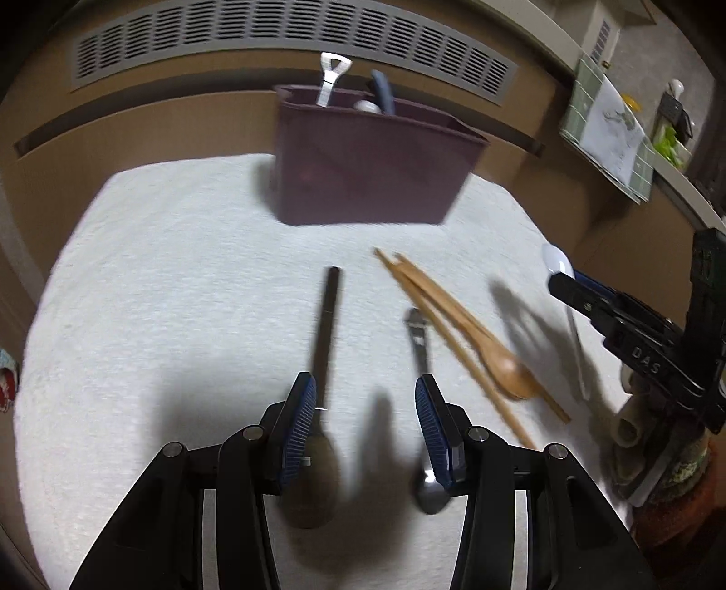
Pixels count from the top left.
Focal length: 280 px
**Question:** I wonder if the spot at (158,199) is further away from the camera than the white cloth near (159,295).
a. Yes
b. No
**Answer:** a.

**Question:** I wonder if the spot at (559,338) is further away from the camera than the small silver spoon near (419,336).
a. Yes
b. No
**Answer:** a.

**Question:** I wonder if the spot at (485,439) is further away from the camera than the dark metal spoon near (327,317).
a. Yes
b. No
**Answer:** b.

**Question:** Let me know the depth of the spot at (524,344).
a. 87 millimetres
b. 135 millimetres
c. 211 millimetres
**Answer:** c.

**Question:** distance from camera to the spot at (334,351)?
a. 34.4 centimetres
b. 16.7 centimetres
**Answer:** b.

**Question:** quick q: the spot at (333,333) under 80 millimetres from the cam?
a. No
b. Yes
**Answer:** a.

